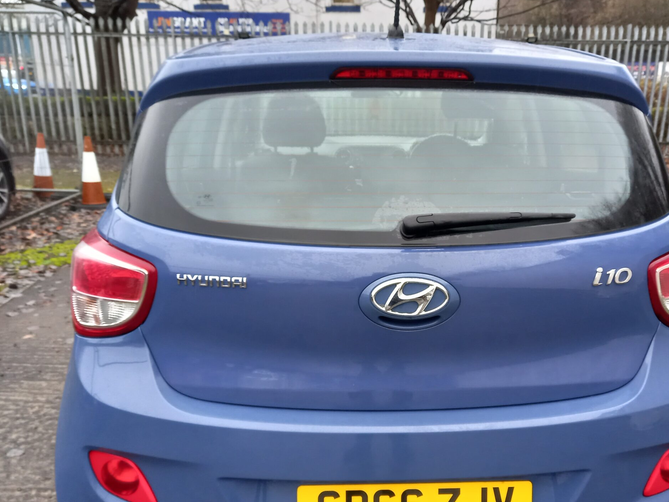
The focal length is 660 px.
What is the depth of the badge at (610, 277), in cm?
137.7
